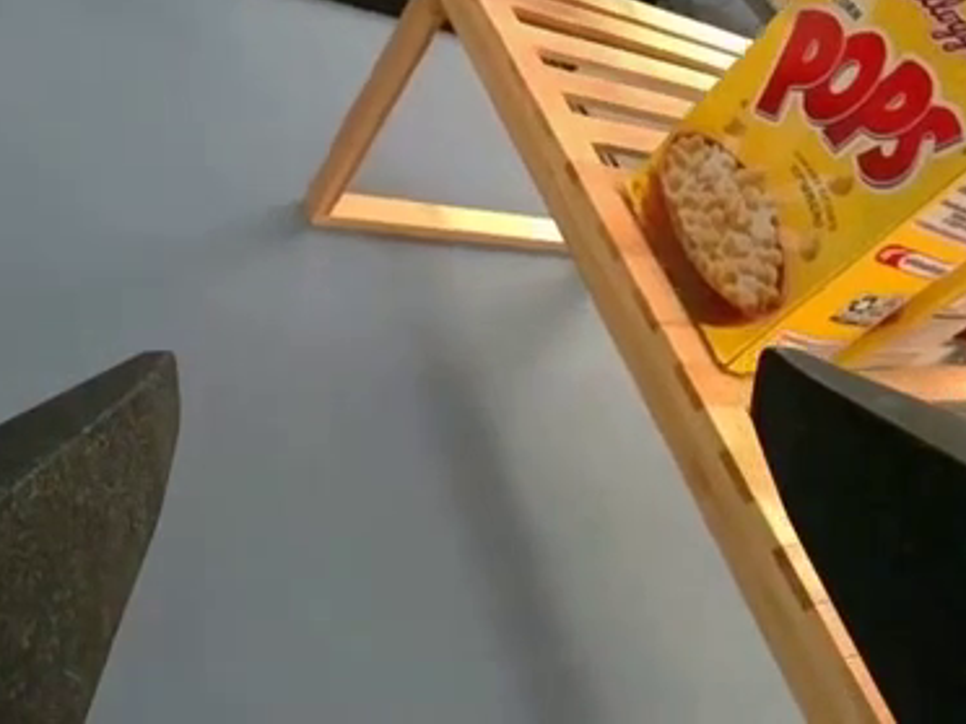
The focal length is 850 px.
How far must the arm move sideways so the gripper is aligned with the yellow box at (964,66) (centimeters)? Round it. -> 12 cm to the right
Would the yellow box at (964,66) remain out ahead of the end effector after it moves 4.1 cm forward? -> yes
